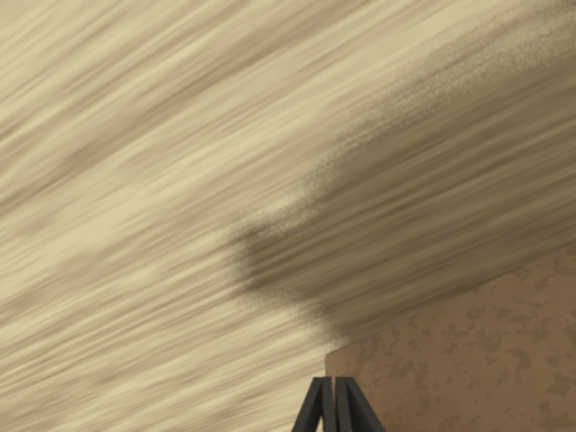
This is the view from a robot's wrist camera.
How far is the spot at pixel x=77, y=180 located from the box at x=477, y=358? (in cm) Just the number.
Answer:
9.6
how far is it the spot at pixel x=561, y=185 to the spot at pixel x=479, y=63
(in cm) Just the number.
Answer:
3.4
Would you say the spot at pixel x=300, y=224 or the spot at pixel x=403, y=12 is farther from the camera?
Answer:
spot at pixel x=300, y=224
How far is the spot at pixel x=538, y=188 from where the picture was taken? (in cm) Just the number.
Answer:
10.6
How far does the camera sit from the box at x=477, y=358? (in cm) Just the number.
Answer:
10.5
